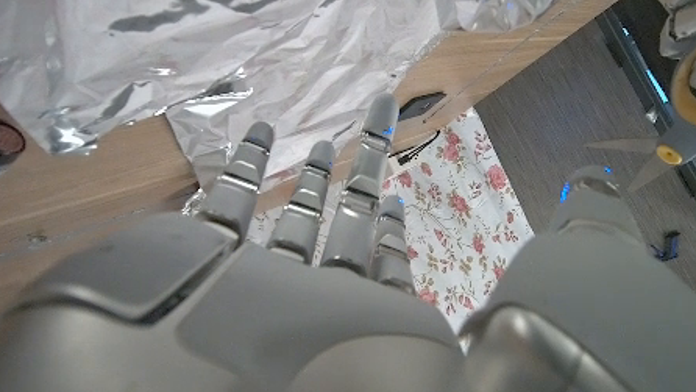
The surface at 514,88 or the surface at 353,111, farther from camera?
the surface at 514,88
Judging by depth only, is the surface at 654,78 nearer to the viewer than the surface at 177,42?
no
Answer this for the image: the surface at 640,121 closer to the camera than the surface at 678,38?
no
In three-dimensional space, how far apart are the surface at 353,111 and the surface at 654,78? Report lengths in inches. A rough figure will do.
approx. 65 inches
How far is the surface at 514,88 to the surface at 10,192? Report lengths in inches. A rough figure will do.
approx. 78 inches
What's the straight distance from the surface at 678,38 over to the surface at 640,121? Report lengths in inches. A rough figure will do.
approx. 68 inches
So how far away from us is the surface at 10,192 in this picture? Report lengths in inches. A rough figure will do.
approx. 10 inches
